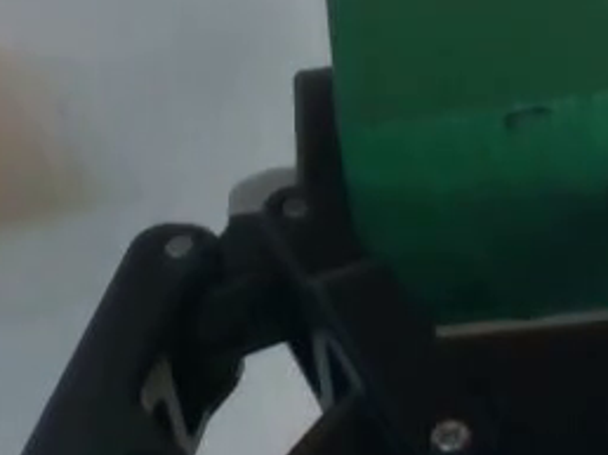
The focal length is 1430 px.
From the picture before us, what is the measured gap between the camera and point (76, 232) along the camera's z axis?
1.426ft

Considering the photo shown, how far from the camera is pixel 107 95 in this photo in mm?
405

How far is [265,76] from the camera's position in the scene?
40.2cm

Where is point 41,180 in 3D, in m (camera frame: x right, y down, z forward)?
(-0.077, -0.014, 0.422)

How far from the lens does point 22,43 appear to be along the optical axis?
1.292 feet

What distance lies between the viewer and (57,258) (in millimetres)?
441

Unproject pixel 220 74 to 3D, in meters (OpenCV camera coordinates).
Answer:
(-0.023, -0.043, 0.401)

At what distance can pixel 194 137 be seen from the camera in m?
0.415

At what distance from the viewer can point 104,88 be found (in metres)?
0.403

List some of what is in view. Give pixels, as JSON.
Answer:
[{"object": "green block", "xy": [491, 144]}]

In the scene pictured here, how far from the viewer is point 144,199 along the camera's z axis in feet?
1.404
